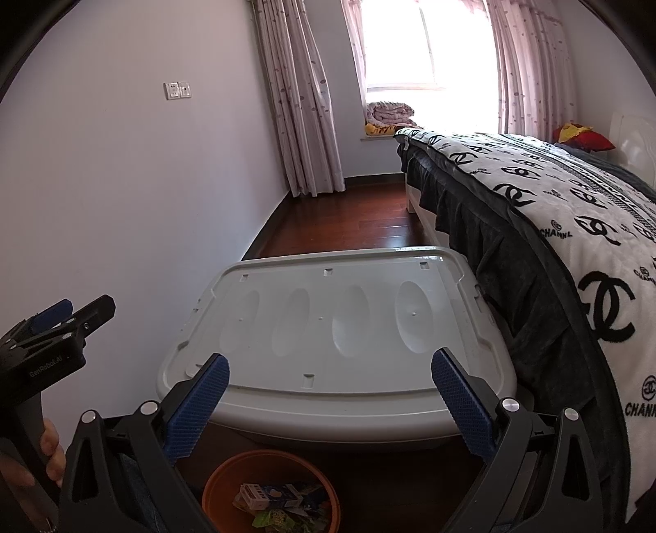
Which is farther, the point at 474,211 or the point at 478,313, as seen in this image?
the point at 474,211

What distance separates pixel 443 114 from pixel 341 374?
8.099 feet

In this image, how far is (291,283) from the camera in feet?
1.90

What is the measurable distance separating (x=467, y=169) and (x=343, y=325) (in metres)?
0.48

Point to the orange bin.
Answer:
(217, 480)

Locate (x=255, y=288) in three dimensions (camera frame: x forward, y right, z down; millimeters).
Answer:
(585, -181, 10)

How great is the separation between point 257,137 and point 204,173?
718mm

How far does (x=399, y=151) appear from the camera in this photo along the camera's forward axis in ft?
4.52

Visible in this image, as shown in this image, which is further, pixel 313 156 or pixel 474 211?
pixel 313 156

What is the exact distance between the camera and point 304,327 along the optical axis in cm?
46.6

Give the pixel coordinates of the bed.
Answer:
(553, 229)

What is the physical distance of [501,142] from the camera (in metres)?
0.86

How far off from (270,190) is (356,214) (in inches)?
25.24

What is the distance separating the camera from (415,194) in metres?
1.32

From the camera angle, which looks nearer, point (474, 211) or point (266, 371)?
point (266, 371)

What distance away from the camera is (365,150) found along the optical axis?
6.325 feet

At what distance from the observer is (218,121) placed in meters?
0.97

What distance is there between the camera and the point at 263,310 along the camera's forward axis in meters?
0.52

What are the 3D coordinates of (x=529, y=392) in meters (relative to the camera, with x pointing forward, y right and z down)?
(0.288, 0.325, 0.178)
